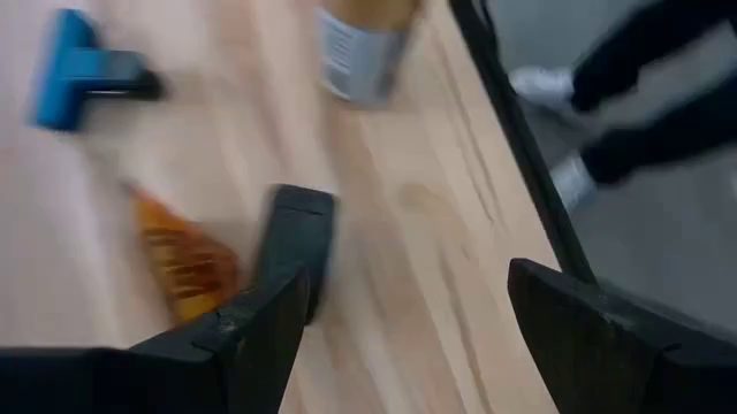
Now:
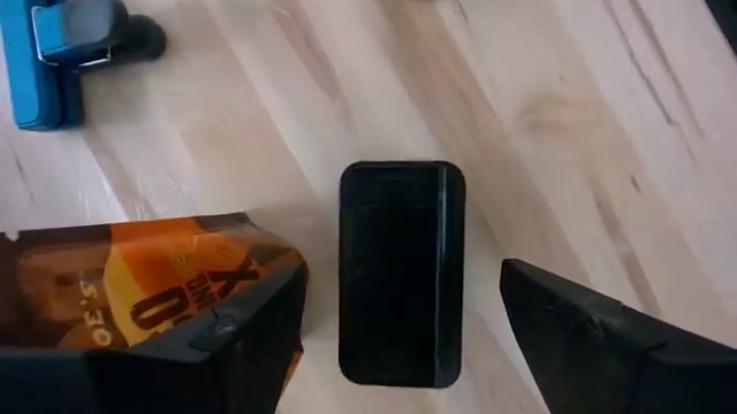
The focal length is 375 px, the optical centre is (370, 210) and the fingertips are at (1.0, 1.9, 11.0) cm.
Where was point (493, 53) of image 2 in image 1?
[388, 152]
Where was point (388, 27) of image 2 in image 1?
[323, 122]
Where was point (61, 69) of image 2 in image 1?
[76, 91]
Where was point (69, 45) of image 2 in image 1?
[97, 78]
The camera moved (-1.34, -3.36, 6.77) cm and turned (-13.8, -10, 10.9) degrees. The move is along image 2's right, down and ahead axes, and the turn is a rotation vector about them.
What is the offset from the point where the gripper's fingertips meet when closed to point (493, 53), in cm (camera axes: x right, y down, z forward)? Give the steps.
In image 1: (388, 152)
Lens distortion: small
With the camera's turn undone = (388, 152) rotated by (13.8, 10, -10.9) degrees = (437, 43)
Disparity in x = 437 - 493 = -56 px
Pixels from centre = 437 - 370 = 67 px
Depth = (focal length * move right - pixels from centre * move ahead) / disparity = (375 * (-1.34) - 67 * 6.77) / (-56) = (-502.5 - 453.59) / (-56) = -956.09 / (-56) = 17.1 cm
Right of the camera = (x - centre x) * depth / focal length = (493 - 370) * 17.1 / 375 = 5.6 cm
Down from the camera = (y - centre y) * depth / focal length = (53 - 210) * 17.1 / 375 = -7.2 cm
From the fingertips = (right, down, depth) - fingertips = (5.6, -7.2, 17.1) - (1.0, 1.9, 11.0) = (4.6, -9.1, 6.1) cm
Is that point where the fingertips would close? no
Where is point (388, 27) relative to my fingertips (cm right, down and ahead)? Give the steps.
In image 1: (323, 122)
Lens distortion: small
With the camera's turn undone = (323, 122) rotated by (13.8, 10, -10.9) degrees = (361, 26)
Disparity in x = 361 - 388 = -27 px
Pixels from centre = 361 - 370 = -9 px
Depth = (focal length * move right - pixels from centre * move ahead) / disparity = (375 * (-1.34) - (-9) * 6.77) / (-27) = (-502.5 - (-60.93)) / (-27) = -441.57 / (-27) = 16.4 cm
Right of the camera = (x - centre x) * depth / focal length = (388 - 370) * 16.4 / 375 = 0.8 cm
Down from the camera = (y - centre y) * depth / focal length = (27 - 210) * 16.4 / 375 = -8.0 cm
From the fingertips = (right, down, depth) - fingertips = (0.8, -8.0, 16.4) - (1.0, 1.9, 11.0) = (-0.2, -9.9, 5.4) cm
Is that point where the fingertips would close? no
